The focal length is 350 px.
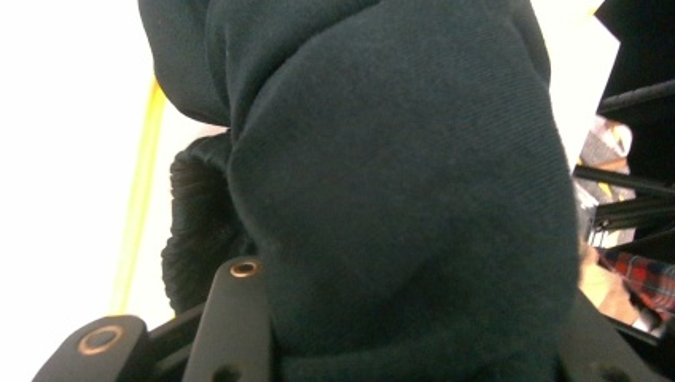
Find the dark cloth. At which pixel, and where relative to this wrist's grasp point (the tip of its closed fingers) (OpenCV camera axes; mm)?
(398, 199), offset (1, -6, -56)

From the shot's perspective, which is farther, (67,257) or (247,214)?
(67,257)

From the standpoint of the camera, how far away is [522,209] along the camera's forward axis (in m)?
0.055

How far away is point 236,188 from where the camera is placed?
6.9cm

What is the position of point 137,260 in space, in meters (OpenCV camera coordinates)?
(-0.088, 0.030, 0.150)

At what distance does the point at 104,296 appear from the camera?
0.468 ft

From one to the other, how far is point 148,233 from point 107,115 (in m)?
0.059

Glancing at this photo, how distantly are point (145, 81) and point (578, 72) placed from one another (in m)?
0.349

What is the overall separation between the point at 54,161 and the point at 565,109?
0.352 metres

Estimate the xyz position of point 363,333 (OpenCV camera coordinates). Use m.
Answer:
(0.005, 0.026, 0.063)

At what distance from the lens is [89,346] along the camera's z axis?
0.064 meters

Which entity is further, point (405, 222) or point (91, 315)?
point (91, 315)

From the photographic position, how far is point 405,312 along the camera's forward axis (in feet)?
0.201

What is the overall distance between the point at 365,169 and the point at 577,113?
319 mm

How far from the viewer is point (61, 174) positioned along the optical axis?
0.481 ft

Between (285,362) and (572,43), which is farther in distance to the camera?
(572,43)

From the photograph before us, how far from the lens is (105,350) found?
6.2 centimetres

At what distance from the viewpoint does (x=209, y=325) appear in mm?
68

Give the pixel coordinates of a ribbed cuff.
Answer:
[195,223]
